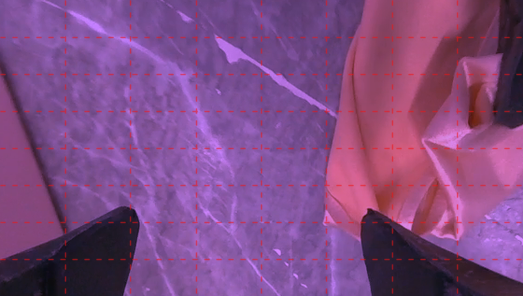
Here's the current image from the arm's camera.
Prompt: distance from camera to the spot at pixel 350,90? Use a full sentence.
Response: From the lens, the spot at pixel 350,90 is about 219 mm away.

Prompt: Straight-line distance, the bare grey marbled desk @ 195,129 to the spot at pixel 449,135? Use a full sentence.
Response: The distance separating the bare grey marbled desk @ 195,129 and the spot at pixel 449,135 is roughly 158 mm.

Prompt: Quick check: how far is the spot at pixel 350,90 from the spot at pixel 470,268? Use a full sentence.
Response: distance from the spot at pixel 350,90 to the spot at pixel 470,268 is roughly 142 mm

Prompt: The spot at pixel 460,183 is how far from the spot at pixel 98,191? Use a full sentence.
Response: distance from the spot at pixel 98,191 to the spot at pixel 460,183 is roughly 256 mm

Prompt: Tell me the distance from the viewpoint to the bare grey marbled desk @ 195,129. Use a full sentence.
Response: The distance between the lens and the bare grey marbled desk @ 195,129 is 275 mm.

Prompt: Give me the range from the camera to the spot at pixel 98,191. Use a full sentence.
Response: Looking through the camera, the spot at pixel 98,191 is about 315 mm away.

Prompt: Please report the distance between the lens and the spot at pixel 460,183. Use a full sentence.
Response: From the lens, the spot at pixel 460,183 is about 204 mm away.

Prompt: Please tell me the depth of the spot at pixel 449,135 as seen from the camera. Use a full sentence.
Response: In this image, the depth of the spot at pixel 449,135 is roughly 194 mm.

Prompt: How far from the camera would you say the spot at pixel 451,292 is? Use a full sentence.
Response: The camera depth at the spot at pixel 451,292 is 76 mm.

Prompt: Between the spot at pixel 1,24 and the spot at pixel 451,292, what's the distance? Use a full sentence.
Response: Measured point to point, the spot at pixel 1,24 and the spot at pixel 451,292 are 350 mm apart.

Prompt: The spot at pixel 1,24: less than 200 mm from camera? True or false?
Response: false

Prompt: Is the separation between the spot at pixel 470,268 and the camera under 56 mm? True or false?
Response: false

